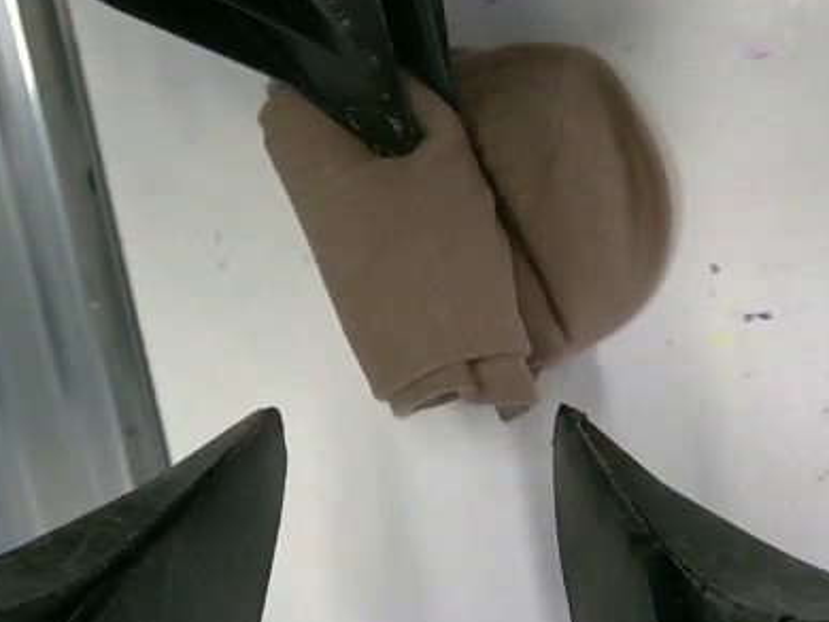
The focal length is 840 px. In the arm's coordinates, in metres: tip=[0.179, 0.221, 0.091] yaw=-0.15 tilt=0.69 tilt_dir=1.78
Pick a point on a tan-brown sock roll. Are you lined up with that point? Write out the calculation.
Tan-brown sock roll: at (407, 236)
Spot straight below the gripper: (470, 373)
Gap right in the picture ≈ -0.017 m
Gap up in the picture ≈ 0.028 m
Picture right, in the arm's axes = (cos(yaw), sin(yaw)) = (cos(-0.15), sin(-0.15)) = (0.989, -0.149)
Picture up, in the arm's axes = (-sin(yaw), cos(yaw)) = (0.149, 0.989)
Move = gap right × picture right + gap up × picture up = -0.017 × (0.989, -0.149) + 0.028 × (0.149, 0.989) = (-0.013, 0.030) m
New position = tip + move = (0.179, 0.221) + (-0.013, 0.030) = (0.166, 0.251) m
Distance to move = √((-0.013)² + 0.030²) = 0.033 m
Lined up (within 0.02 m)? 0.033 ≥ 0.02, so no
